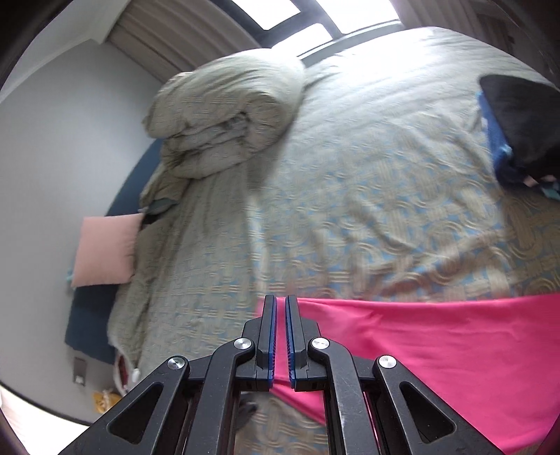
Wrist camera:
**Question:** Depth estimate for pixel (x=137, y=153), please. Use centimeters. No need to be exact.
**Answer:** 116 cm

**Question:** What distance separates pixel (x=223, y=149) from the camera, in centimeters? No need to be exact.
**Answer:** 68 cm

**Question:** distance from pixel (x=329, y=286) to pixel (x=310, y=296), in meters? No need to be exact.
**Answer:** 0.03 m

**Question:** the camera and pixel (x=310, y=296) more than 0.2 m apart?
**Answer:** Yep

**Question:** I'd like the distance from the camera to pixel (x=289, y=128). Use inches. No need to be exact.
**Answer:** 24 in

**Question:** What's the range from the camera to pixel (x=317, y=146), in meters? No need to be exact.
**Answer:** 0.47 m

